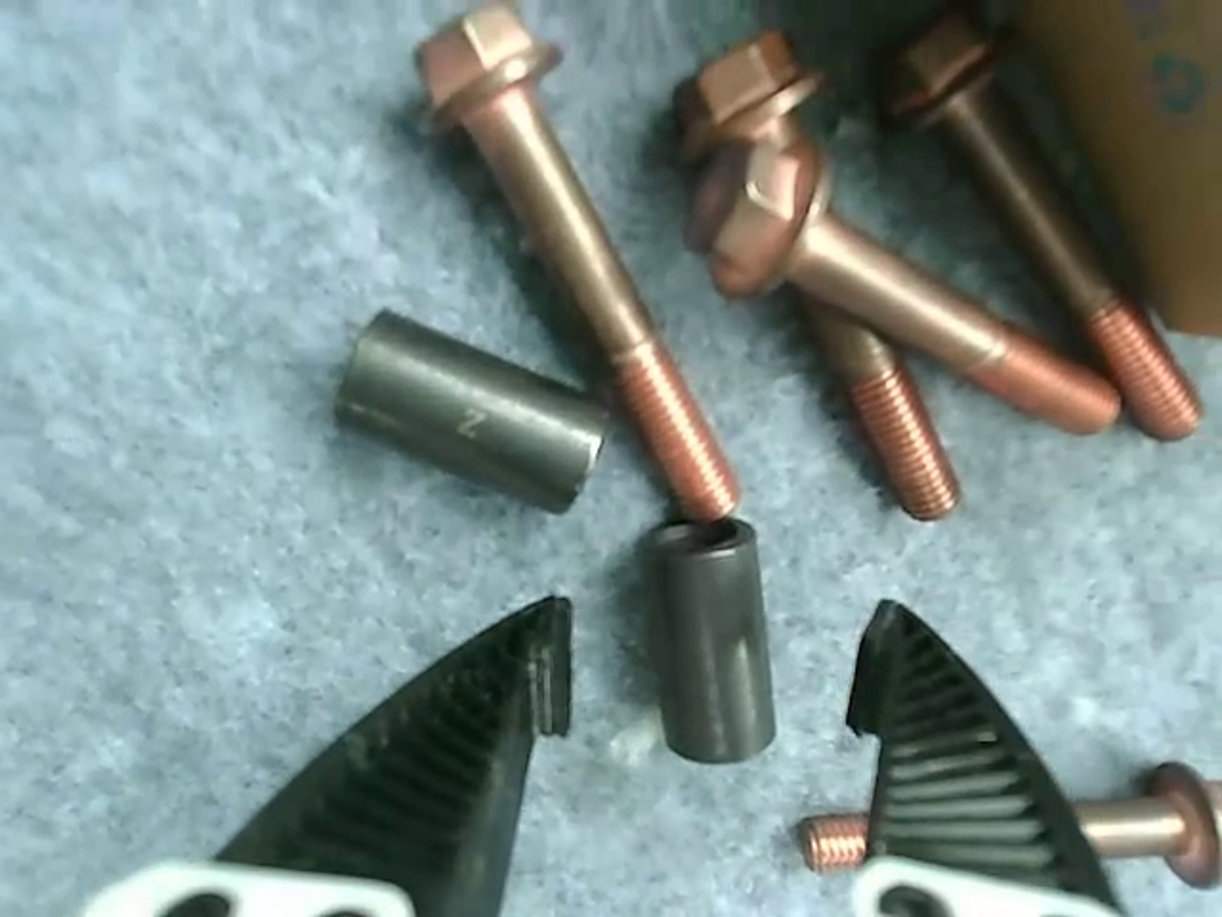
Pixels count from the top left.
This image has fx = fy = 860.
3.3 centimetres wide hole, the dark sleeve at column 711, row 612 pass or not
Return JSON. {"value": true}
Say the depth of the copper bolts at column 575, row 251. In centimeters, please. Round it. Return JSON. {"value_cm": 11}
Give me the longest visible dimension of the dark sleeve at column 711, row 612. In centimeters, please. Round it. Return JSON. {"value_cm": 4}
